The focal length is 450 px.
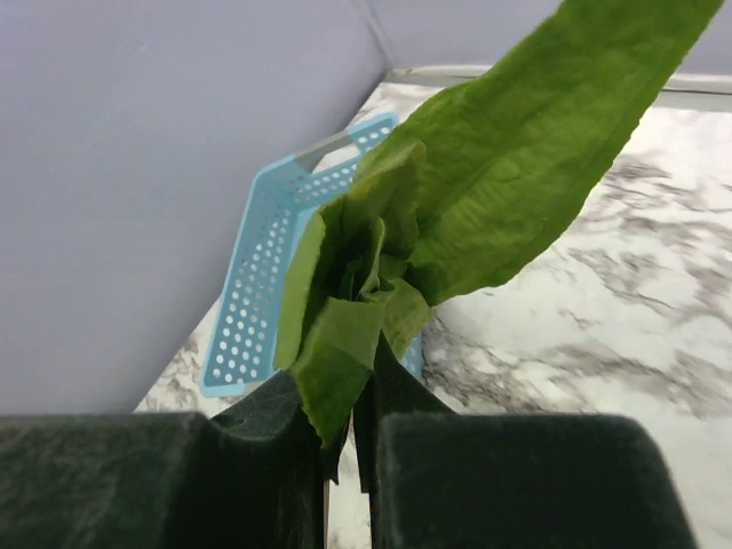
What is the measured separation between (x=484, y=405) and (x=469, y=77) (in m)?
0.428

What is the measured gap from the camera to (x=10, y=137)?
46.0 cm

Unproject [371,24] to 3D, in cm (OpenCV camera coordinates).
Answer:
(0.4, -37.0, 65.6)

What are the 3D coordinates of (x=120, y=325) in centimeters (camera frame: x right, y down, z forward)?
(-33.3, 6.6, 60.2)

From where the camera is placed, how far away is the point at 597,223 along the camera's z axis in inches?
15.31

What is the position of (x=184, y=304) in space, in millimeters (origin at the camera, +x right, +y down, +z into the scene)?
(-265, 41, 648)

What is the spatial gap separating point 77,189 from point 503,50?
528mm

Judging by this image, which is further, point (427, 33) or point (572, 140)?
point (427, 33)

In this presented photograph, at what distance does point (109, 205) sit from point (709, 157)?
0.618 metres

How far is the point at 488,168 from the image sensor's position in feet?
0.418

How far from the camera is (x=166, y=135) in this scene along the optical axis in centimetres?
55.1

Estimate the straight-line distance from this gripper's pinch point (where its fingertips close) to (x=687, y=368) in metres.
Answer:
0.276

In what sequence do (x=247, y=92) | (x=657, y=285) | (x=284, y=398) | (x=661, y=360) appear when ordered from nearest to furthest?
1. (x=284, y=398)
2. (x=661, y=360)
3. (x=657, y=285)
4. (x=247, y=92)

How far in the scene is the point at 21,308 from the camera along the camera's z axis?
1.712 ft

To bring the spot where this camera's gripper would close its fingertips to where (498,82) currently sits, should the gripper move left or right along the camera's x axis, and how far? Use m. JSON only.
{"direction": "right", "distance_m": 0.040}

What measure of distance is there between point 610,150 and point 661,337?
0.263 metres

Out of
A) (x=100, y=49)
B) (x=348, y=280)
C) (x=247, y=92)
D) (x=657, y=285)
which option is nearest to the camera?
(x=348, y=280)

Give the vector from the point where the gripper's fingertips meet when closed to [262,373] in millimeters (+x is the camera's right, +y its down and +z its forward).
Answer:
(-112, 91, 357)

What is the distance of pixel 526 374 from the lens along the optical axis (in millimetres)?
360

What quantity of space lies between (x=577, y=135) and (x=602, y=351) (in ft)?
0.884

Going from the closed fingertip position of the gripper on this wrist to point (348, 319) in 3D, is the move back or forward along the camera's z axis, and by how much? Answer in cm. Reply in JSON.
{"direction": "back", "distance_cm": 5.9}

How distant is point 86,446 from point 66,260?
606 mm

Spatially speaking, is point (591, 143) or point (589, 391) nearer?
point (591, 143)

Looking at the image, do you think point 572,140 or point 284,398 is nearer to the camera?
point 284,398

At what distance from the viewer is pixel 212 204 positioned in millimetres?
619

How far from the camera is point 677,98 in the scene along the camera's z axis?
406 millimetres

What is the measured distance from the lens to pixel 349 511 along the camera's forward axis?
6.3 cm
